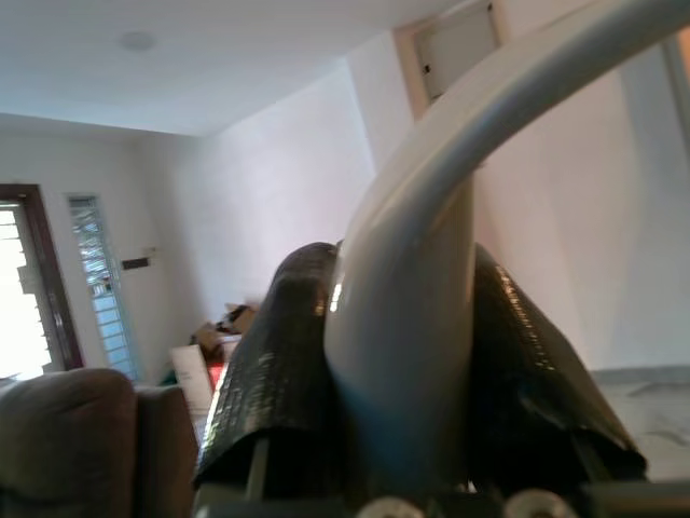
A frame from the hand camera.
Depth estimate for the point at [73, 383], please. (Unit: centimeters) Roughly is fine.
It's about 86 cm away.
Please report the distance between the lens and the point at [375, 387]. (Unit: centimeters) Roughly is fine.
About 6 cm from the camera.
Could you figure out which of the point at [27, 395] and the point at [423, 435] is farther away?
Probably the point at [27, 395].
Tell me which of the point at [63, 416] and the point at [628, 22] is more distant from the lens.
My answer is the point at [63, 416].
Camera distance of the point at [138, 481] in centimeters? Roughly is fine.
About 85 cm.
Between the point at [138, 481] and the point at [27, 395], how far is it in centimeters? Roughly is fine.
I'd say 30 cm.
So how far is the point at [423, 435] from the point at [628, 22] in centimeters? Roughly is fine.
It's about 7 cm.
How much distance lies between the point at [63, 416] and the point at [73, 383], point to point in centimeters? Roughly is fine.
Best guess: 6 cm.
